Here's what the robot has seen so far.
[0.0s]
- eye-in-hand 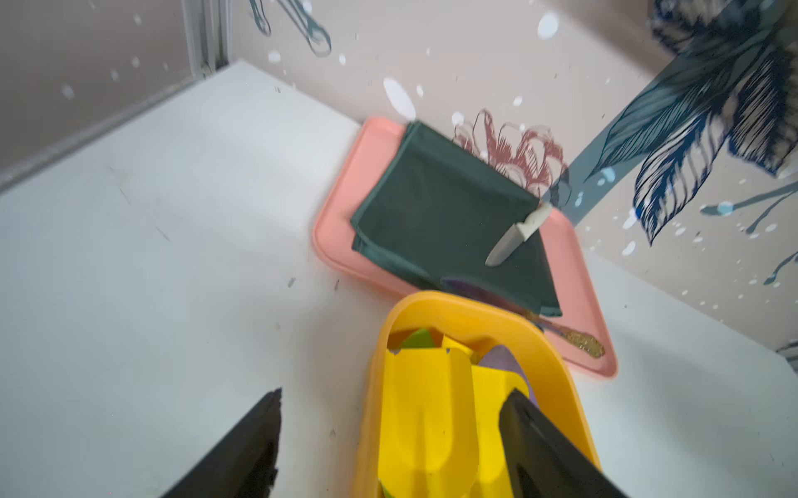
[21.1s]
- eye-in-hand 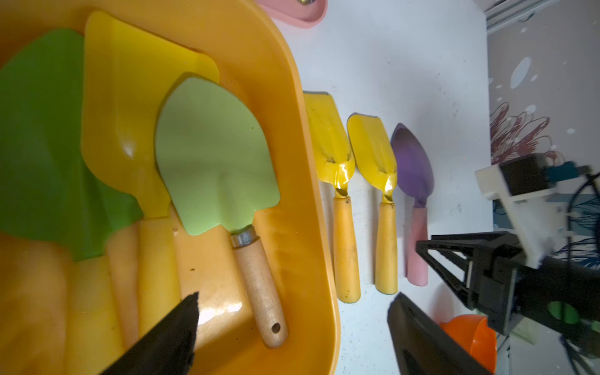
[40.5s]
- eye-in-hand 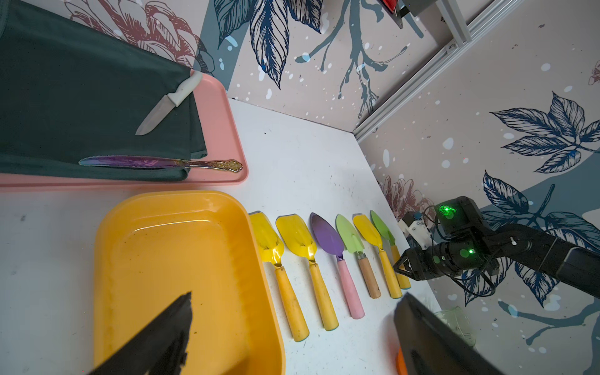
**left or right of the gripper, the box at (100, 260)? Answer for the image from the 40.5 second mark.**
Left!

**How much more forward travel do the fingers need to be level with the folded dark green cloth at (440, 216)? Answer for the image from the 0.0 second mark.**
Close to 0.266 metres.

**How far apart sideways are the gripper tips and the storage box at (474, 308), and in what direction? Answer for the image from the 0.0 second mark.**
Probably 0.062 metres to the right.

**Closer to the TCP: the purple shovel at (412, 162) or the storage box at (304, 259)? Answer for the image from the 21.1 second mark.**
the storage box

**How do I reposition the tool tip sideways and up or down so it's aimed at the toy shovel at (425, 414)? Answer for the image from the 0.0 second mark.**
The offset is 0.020 metres to the right and 0.085 metres down.

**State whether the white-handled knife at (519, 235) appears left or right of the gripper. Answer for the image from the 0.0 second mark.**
Going by the photo, right.

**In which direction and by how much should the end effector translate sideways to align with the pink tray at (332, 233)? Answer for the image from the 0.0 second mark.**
Just about 0.061 metres to the left.

